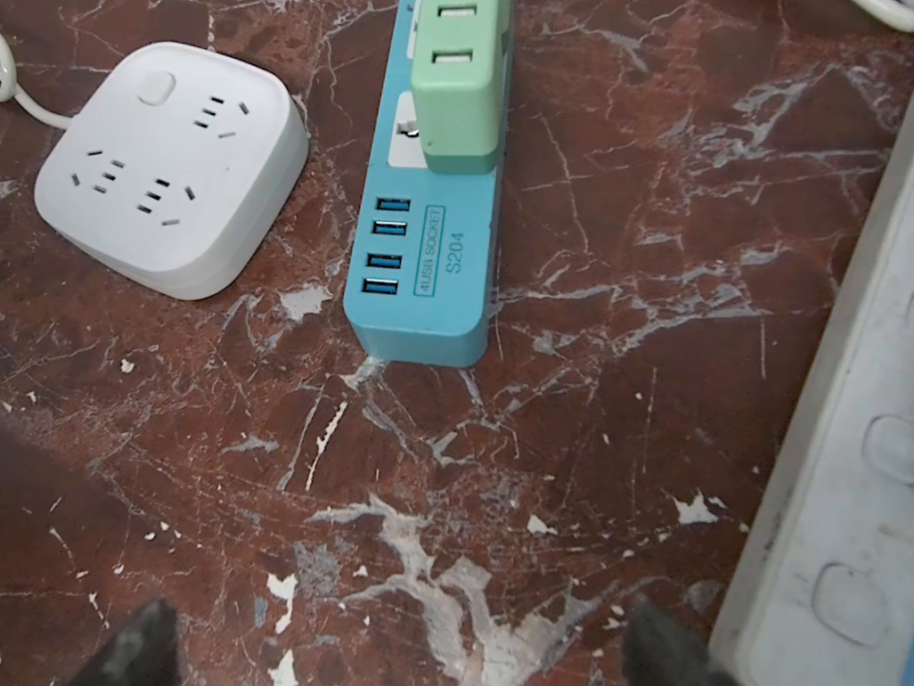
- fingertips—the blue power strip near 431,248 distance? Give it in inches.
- 5.4 in
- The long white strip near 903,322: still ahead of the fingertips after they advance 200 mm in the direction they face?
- no
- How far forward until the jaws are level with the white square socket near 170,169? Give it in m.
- 0.183 m
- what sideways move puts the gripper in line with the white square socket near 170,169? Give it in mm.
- 89 mm to the left
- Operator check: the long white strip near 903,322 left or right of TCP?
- right
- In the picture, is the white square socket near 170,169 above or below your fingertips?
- above
